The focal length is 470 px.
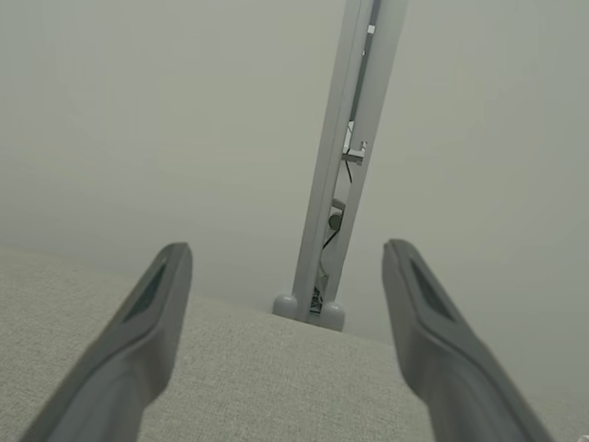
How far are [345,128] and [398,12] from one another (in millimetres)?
170

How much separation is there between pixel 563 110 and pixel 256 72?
41.8 cm

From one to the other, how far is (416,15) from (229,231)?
40.7 centimetres

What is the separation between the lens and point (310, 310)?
2.516ft

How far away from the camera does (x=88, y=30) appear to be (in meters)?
0.683

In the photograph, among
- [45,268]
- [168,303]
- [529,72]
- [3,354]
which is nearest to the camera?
[168,303]

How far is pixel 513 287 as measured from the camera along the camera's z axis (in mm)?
696

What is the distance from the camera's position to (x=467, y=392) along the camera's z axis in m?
0.073

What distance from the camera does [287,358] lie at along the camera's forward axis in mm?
389

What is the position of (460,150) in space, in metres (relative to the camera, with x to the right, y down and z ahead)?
(0.231, -0.099, 0.662)

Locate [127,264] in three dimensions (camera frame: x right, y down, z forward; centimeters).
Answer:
(-27.5, 7.1, 76.6)

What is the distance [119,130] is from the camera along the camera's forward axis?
715 millimetres

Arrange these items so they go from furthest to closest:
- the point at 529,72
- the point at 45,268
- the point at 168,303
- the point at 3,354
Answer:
the point at 529,72 → the point at 45,268 → the point at 3,354 → the point at 168,303

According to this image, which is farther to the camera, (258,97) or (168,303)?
(258,97)

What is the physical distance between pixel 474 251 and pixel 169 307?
664mm

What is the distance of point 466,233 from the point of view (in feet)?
2.259

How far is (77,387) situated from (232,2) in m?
0.669

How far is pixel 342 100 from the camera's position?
2.208ft

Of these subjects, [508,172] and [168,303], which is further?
[508,172]

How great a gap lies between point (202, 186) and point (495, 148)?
16.75 inches

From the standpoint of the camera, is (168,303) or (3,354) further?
(3,354)

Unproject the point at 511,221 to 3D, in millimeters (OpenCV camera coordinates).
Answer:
(305, 0, 672)

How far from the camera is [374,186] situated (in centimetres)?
69.6
